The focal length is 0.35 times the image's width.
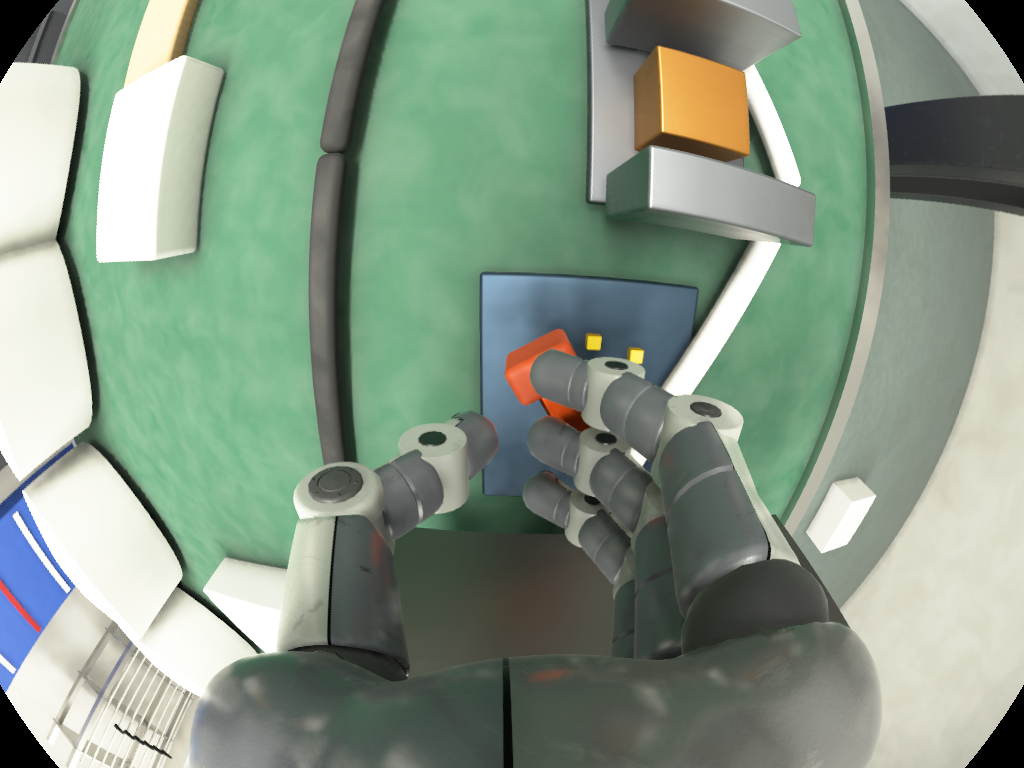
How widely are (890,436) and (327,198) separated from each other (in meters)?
2.432

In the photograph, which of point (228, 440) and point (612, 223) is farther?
point (228, 440)

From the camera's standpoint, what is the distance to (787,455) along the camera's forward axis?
0.298 m

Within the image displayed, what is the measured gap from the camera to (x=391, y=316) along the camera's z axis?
252 mm

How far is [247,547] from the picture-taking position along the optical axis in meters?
0.380

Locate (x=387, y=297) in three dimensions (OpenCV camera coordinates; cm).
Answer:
(-9.1, -6.3, 24.7)

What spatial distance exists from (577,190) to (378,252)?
146 millimetres

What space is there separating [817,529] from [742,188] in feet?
6.886

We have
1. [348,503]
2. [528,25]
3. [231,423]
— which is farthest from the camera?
[231,423]

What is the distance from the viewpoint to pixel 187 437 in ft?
1.011

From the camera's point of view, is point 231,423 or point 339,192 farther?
point 231,423

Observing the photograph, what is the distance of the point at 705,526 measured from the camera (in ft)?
0.173

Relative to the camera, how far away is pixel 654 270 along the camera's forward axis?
0.771 feet

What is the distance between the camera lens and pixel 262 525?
1.166 ft

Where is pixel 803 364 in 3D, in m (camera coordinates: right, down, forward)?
(0.274, -0.018, 0.258)

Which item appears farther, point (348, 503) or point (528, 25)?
point (528, 25)

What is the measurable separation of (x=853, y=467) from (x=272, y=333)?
2257 mm

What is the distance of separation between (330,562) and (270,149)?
302 millimetres

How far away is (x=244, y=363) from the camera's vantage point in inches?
10.59

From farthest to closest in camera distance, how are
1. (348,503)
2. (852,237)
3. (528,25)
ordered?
(852,237)
(528,25)
(348,503)

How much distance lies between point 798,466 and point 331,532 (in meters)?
0.435

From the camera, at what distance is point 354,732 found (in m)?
0.020

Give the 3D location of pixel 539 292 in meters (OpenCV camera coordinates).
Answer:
(0.019, -0.062, 0.236)
